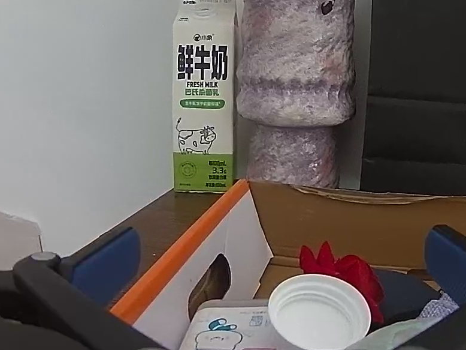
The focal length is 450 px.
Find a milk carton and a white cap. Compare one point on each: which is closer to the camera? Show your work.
Milk carton: at (204, 96), depth ≈ 50.4 cm
White cap: at (318, 314), depth ≈ 16.4 cm
Comparison: 16.4 < 50.4
Answer: white cap
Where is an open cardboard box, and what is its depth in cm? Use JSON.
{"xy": [408, 221], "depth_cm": 32.3}
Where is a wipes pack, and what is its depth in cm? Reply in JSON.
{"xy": [227, 328], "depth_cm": 18.1}
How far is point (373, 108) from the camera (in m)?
0.443
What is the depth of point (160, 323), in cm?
17.9
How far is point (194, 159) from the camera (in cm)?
51.4
